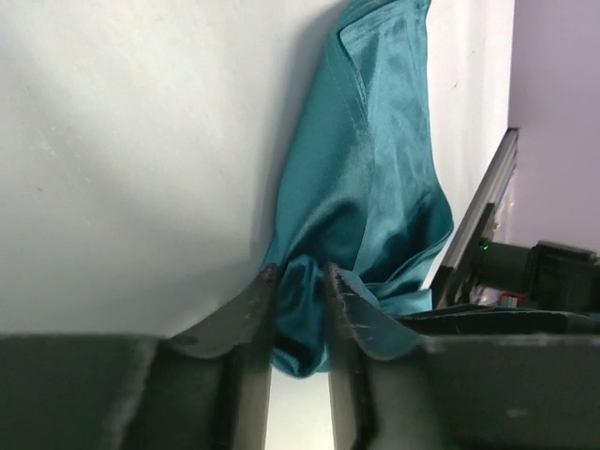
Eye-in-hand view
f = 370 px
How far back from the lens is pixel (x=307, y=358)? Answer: 16.3 centimeters
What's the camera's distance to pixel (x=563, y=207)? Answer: 68.9 centimeters
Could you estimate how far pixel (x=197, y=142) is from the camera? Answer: 12.5 centimeters
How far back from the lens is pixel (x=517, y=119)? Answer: 64.4 centimeters
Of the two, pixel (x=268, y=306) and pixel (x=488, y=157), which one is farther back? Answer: pixel (x=488, y=157)
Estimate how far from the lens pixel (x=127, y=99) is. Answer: 10.4 centimeters
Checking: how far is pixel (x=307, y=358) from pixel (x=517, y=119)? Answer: 66.1 centimeters
